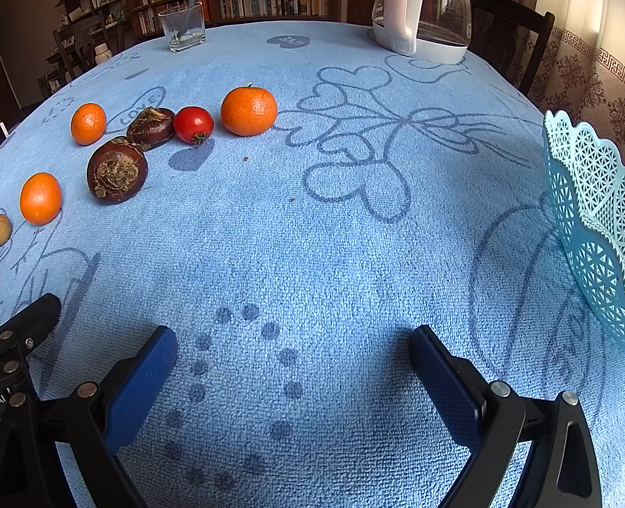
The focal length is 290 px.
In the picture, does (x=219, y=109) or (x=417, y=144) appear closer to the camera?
(x=417, y=144)

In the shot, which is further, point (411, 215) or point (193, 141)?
point (193, 141)

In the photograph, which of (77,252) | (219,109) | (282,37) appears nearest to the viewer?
(77,252)

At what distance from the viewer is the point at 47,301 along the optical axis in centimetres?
9.7

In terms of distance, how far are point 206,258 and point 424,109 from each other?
213 millimetres

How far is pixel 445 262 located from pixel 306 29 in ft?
1.455

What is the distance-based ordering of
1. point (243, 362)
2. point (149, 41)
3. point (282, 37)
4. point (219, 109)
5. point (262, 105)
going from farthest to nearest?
point (149, 41)
point (282, 37)
point (219, 109)
point (262, 105)
point (243, 362)

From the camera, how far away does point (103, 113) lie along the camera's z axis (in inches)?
7.32

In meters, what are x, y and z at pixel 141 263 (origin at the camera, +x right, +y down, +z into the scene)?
(-0.086, 0.005, 0.127)

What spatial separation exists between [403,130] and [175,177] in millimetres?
163

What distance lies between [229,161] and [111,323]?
11.9 centimetres

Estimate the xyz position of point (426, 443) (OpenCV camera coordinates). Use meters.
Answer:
(0.044, 0.070, 0.084)

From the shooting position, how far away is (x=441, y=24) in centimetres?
26.5

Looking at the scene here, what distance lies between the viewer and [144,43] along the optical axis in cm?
38.7

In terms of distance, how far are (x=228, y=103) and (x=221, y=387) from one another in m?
0.169

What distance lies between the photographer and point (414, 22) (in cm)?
25.7

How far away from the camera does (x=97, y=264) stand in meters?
0.125

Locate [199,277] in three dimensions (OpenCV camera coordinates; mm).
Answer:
(-52, 11, 124)

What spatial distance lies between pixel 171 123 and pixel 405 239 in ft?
0.586

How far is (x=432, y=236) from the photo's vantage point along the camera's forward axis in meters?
0.139

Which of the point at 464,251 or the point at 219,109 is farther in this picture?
the point at 219,109

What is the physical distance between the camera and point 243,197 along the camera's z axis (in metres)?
0.151

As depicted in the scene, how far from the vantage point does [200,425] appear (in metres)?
0.086
